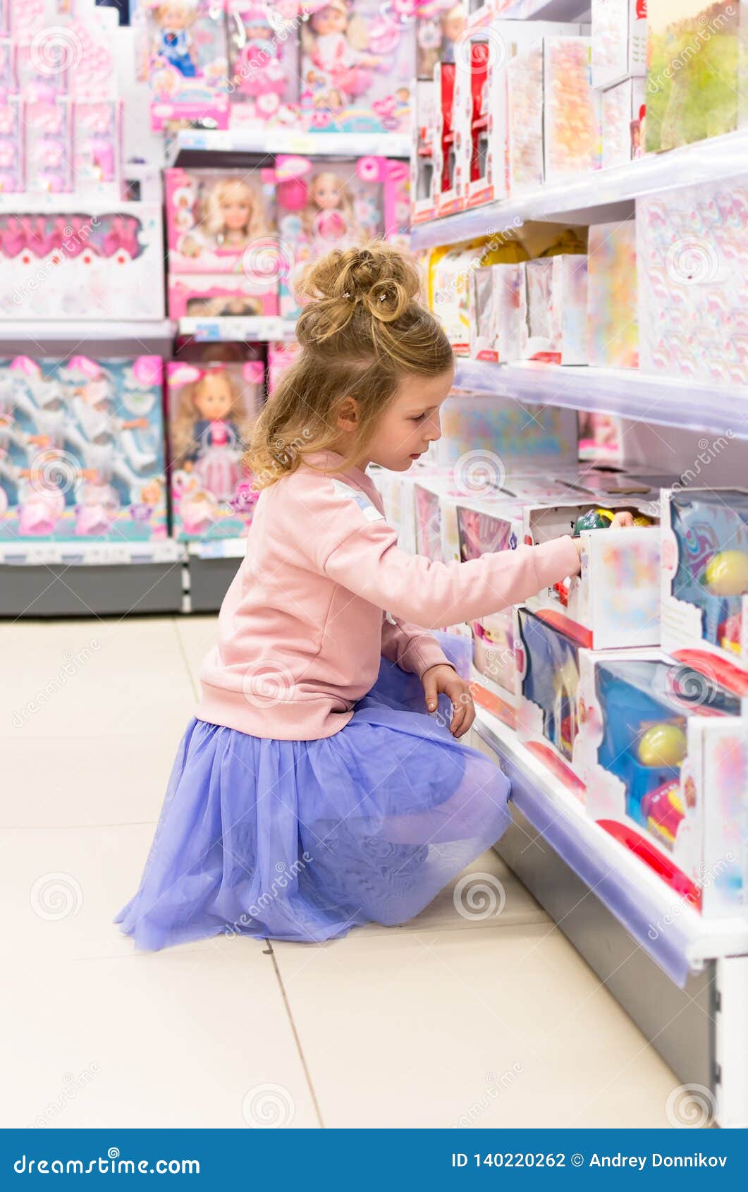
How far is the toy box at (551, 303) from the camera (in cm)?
191.3
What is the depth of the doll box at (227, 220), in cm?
360.2
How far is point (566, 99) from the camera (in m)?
2.01
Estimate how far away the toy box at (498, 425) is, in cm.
250.2
